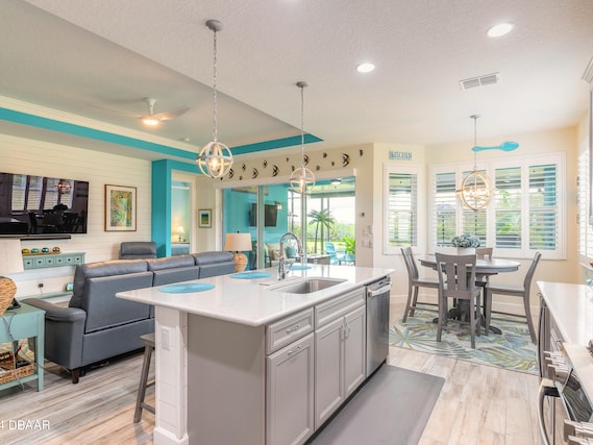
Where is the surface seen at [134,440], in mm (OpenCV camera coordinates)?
(-1048, 1415, 2182)

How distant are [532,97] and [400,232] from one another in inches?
111

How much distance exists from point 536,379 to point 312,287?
2.21 m

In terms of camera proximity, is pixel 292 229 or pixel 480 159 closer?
pixel 480 159

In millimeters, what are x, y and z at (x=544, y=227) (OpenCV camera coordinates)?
(3797, 80, 5066)

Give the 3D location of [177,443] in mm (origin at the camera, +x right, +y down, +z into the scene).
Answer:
(-711, 1324, 2010)

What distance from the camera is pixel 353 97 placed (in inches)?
153

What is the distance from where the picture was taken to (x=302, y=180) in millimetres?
3718

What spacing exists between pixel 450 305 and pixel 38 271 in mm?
6992

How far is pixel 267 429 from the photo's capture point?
1.73 meters

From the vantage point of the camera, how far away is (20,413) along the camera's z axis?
2506 mm

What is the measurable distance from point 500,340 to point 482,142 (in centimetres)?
321

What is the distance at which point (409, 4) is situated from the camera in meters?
2.23

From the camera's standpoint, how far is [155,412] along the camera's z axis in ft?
7.15

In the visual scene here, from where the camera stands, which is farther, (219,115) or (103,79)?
(219,115)

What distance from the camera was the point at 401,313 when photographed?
5.28 meters

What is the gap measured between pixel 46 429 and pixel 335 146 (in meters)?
5.40

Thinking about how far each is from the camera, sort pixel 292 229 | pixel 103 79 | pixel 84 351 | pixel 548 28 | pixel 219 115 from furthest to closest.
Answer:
pixel 292 229 → pixel 219 115 → pixel 103 79 → pixel 84 351 → pixel 548 28

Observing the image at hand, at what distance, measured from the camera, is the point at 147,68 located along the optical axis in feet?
12.1

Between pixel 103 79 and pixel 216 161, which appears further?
pixel 103 79

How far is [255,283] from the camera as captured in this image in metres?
2.65

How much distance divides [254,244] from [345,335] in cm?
531

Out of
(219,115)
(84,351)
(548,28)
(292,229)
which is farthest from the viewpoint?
(292,229)
